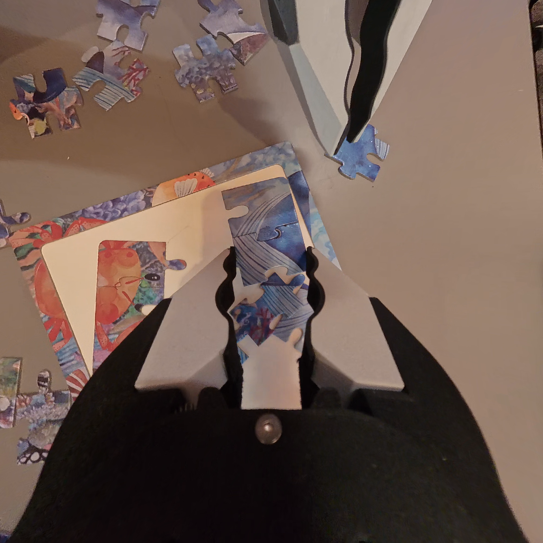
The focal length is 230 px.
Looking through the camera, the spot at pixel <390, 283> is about 187 mm away.
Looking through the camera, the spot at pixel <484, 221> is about 196 mm away.
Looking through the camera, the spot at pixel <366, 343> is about 73 mm away.
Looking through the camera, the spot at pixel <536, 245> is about 199 mm away.
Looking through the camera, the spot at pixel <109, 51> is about 173 mm away.
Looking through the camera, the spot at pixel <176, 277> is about 172 mm away.
